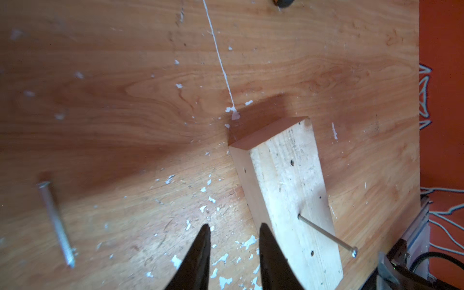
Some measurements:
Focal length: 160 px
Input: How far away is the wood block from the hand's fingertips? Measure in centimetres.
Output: 7.1 cm from the fingertips.
